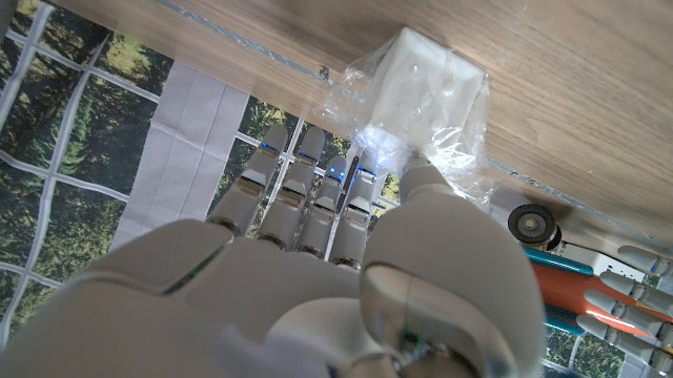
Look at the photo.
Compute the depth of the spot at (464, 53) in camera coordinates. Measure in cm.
12.2
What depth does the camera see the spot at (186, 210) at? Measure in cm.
48.9
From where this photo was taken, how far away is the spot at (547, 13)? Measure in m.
0.090
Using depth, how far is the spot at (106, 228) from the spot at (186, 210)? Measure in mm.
160
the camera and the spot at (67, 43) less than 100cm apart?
Yes.
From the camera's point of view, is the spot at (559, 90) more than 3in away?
Yes.
